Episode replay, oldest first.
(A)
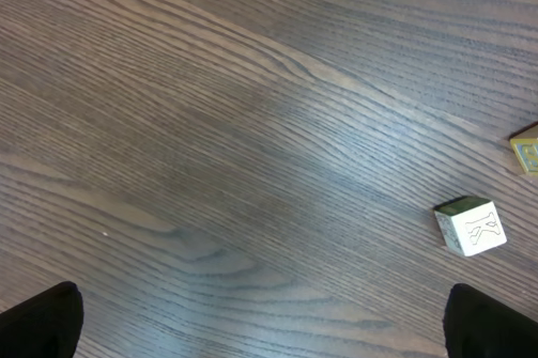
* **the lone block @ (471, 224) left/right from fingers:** 144mm right.
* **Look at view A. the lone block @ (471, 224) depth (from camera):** 233mm.
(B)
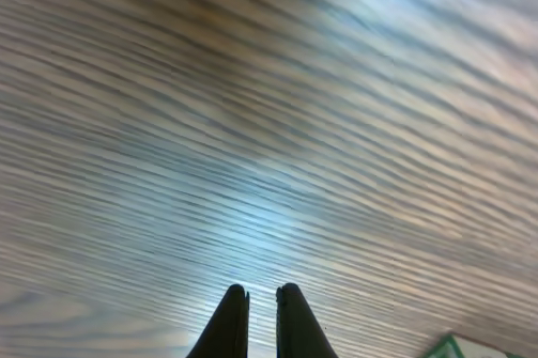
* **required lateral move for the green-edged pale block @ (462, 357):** Right.
